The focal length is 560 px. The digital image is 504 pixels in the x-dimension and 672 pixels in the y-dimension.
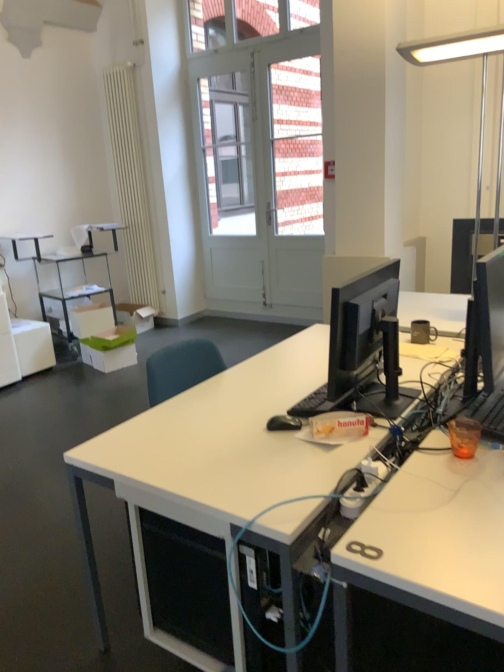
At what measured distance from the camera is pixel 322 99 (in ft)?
11.4

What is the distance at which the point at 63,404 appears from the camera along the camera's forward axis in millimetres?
4051

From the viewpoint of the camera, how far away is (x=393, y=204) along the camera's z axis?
3.45 meters

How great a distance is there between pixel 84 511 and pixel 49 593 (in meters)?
0.58

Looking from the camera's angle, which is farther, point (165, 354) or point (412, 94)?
point (412, 94)

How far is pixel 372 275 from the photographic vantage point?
6.10ft

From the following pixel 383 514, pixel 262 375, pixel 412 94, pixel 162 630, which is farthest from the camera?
pixel 412 94

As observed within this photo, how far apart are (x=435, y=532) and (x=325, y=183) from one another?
2798 mm

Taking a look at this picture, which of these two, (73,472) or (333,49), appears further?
(333,49)

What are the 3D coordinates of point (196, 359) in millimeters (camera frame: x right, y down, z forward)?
(-220, 126, 2275)

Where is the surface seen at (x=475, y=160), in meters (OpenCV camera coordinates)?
(1.53, -1.15, 3.81)

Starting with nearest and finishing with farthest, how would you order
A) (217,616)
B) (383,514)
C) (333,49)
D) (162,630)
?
(383,514)
(217,616)
(162,630)
(333,49)

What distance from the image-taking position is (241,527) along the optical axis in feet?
4.33

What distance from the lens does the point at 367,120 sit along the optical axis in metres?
3.41

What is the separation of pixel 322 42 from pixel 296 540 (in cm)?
306

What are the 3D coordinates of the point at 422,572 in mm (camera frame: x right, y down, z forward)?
(338, 480, 1102)

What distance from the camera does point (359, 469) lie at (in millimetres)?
1508

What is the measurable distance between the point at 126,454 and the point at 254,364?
840mm

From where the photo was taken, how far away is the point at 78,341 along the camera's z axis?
4.84 metres

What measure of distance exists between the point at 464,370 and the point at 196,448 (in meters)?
1.12

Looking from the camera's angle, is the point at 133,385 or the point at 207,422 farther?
the point at 133,385

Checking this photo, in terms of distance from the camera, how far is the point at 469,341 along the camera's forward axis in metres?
2.21

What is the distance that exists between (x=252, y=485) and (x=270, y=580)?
0.79 feet
